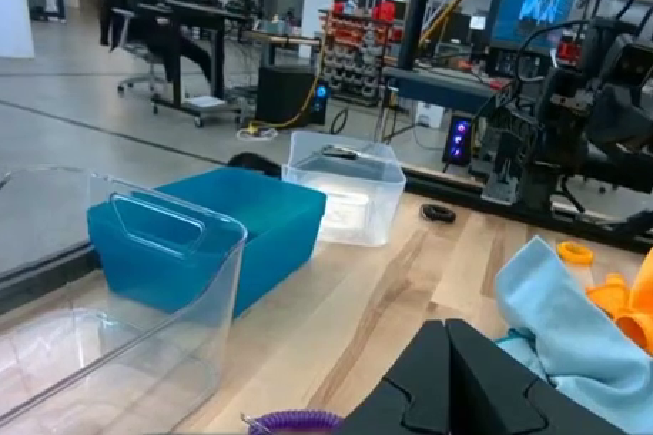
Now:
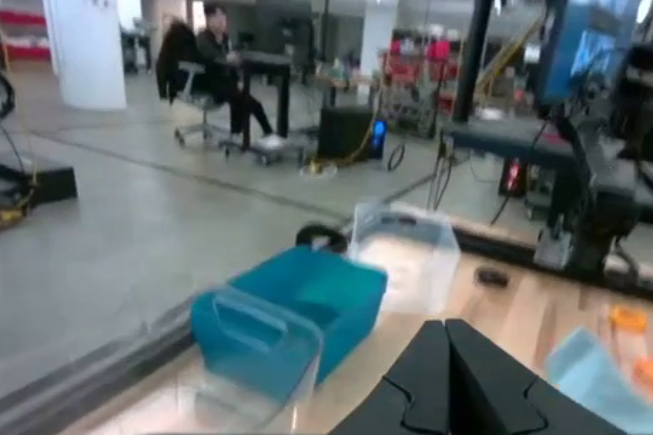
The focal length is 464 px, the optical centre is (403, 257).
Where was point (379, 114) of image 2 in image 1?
[322, 77]
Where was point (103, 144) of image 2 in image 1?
[6, 96]
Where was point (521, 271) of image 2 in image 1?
[467, 211]
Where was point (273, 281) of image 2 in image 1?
[194, 202]
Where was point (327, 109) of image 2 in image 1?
[266, 67]
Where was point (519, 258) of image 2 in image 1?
[466, 198]
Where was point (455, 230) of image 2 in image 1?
[399, 166]
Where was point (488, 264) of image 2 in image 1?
[433, 202]
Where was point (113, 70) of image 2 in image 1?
[16, 14]
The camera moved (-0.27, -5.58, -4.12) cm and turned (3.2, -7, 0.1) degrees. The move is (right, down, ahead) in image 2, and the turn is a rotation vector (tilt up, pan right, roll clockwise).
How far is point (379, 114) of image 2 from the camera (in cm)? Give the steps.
Same point in image 1: (322, 77)
Lens distortion: small
Corrected for the turn = (322, 77) rotated by (-3.2, 7, -0.1) degrees = (380, 109)
Disparity in y = 109 - 114 = -5 px, too small to triangulate
Depth: about 470.1 cm
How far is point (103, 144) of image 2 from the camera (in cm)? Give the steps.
Same point in image 1: (6, 96)
Lens distortion: small
Corrected for the turn = (6, 96) rotated by (-3.2, 7, -0.1) degrees = (100, 138)
Disparity in y = 138 - 144 = -6 px, too small to triangulate
Depth: about 435.2 cm
